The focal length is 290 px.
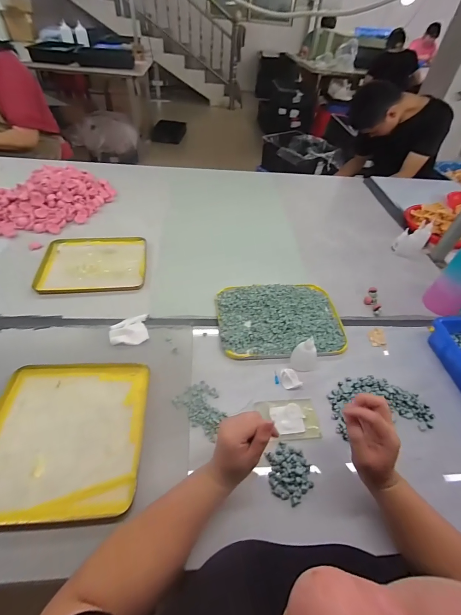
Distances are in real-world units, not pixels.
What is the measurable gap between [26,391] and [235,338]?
39.2cm

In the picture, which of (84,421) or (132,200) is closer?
(84,421)

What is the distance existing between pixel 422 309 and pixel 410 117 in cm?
105.4

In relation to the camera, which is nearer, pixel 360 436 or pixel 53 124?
pixel 360 436

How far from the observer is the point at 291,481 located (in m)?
0.44

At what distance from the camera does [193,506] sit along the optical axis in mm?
372

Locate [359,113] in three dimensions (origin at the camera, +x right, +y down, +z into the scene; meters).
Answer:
(0.603, -0.904, 1.364)

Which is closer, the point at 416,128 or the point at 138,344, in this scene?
the point at 138,344

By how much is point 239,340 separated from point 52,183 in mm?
771

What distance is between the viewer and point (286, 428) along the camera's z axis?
1.656 ft

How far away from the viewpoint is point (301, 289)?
728 millimetres

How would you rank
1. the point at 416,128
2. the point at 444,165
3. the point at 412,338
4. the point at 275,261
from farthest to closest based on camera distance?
the point at 444,165 → the point at 416,128 → the point at 275,261 → the point at 412,338

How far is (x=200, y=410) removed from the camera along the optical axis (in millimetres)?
512

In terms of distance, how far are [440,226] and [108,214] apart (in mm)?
1068

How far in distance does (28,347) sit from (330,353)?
0.61 meters

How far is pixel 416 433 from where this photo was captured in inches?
20.45

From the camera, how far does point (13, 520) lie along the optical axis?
1.263 feet

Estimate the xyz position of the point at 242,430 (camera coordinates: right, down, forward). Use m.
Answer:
(0.015, 0.157, 0.373)

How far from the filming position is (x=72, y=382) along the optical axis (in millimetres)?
537

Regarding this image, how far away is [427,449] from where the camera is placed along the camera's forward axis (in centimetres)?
50.3

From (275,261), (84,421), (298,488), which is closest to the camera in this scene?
(298,488)

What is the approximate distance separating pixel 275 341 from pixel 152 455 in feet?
1.04

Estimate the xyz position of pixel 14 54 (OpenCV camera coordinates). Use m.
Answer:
(-0.865, -1.010, 1.168)
